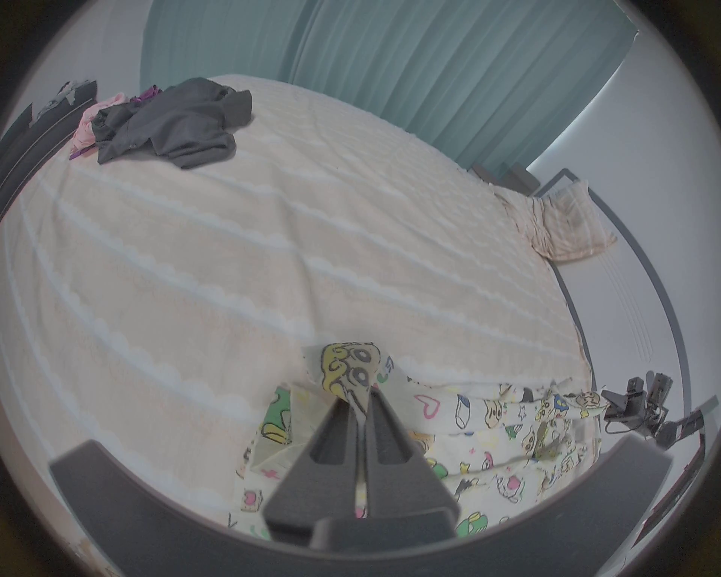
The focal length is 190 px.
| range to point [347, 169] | 32.8 cm |
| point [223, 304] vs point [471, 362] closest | Point [223, 304] |
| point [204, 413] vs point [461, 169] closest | Point [204, 413] |
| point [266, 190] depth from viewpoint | 22.5 cm |
